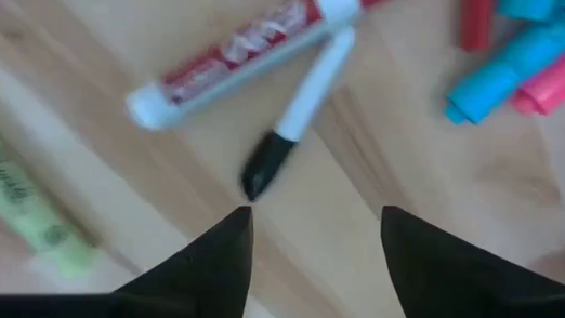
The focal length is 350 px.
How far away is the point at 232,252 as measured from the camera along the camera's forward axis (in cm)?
7.7

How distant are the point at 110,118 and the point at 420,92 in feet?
0.45

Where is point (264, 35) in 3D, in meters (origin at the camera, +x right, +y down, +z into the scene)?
(-0.006, -0.043, 0.123)

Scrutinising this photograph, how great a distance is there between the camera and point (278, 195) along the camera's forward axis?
175 mm

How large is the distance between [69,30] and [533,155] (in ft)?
0.69

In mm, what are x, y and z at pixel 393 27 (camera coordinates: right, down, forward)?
(44, -52, 138)

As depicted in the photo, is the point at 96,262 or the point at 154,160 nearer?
the point at 154,160

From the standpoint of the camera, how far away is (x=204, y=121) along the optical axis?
6.11 inches

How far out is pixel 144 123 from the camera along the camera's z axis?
0.441 ft

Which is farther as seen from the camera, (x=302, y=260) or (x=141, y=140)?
(x=302, y=260)

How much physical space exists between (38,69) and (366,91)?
13.7 centimetres

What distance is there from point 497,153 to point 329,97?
0.284ft

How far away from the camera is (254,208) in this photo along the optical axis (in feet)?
0.59

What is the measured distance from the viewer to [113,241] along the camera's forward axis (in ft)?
0.61

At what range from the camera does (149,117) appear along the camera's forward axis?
133 millimetres

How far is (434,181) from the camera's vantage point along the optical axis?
0.565ft

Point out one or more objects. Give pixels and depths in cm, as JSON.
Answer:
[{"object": "red-capped marker", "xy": [262, 41], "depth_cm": 12.3}]

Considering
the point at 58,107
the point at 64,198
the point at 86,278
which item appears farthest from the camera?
the point at 86,278
